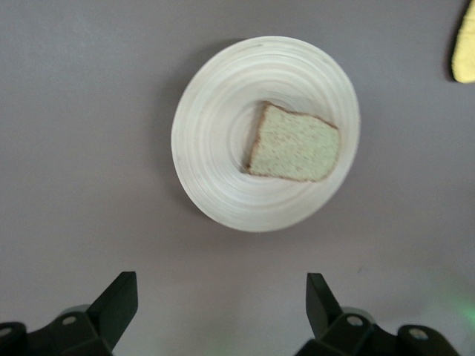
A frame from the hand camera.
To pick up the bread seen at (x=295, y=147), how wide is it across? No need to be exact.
14 cm
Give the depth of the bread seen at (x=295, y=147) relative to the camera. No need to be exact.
46 cm
